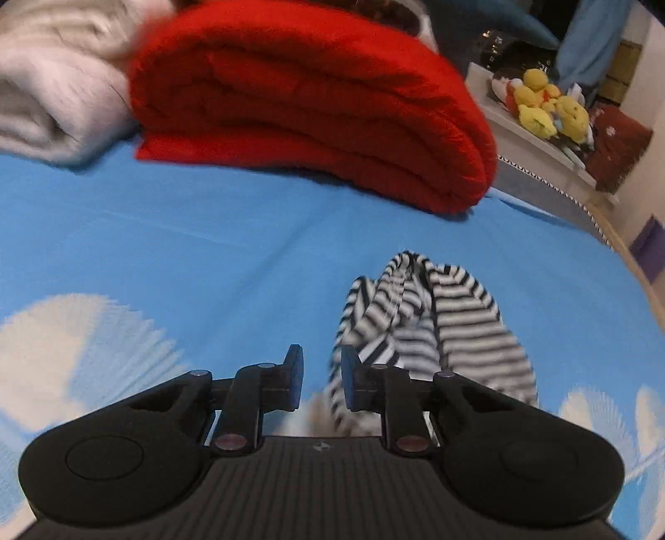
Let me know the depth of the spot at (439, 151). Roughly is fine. 39 cm
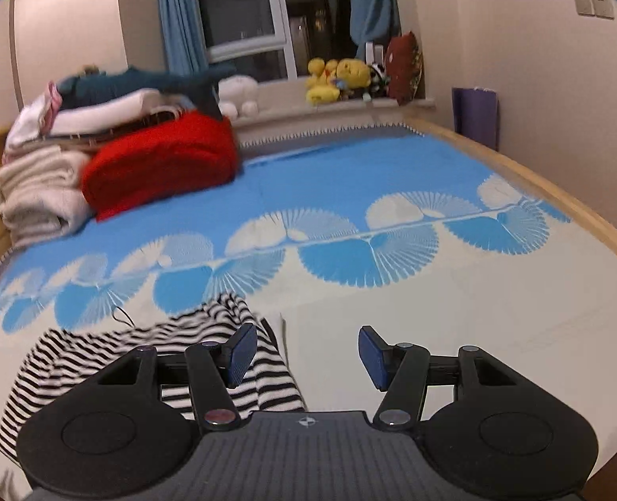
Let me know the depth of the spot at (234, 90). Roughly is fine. 124 cm
